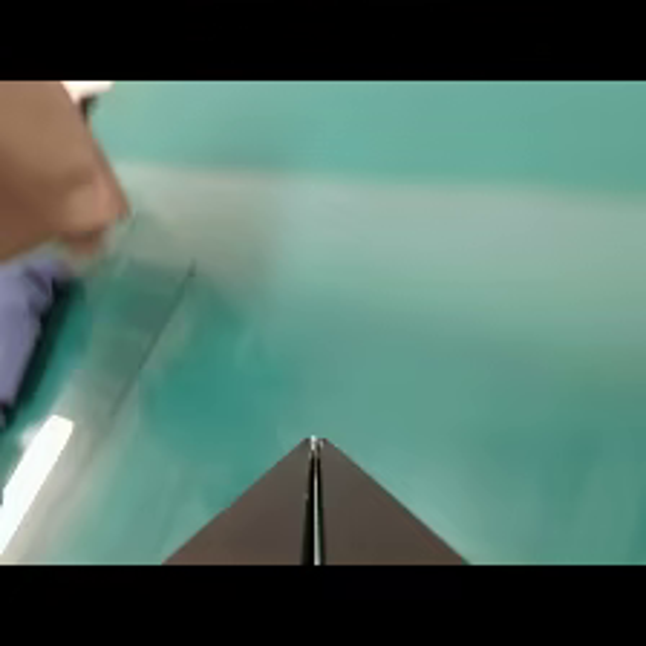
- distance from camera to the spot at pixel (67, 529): 65.3cm
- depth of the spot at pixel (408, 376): 57.0cm
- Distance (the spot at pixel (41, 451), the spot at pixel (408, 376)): 40.9cm
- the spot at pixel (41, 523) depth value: 67.3cm
